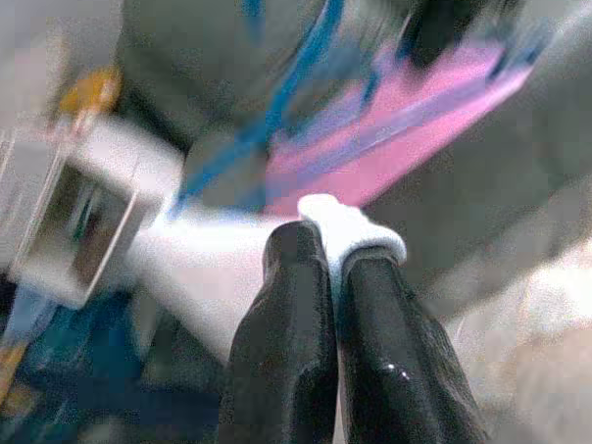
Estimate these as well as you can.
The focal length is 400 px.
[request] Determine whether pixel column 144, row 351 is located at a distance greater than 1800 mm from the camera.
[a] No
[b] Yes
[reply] [a] No
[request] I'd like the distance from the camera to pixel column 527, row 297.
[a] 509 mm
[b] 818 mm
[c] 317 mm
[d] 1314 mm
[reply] [b] 818 mm
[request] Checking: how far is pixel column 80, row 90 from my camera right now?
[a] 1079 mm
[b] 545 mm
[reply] [a] 1079 mm
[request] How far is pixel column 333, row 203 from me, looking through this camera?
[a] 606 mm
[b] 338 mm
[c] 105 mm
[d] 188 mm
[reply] [c] 105 mm
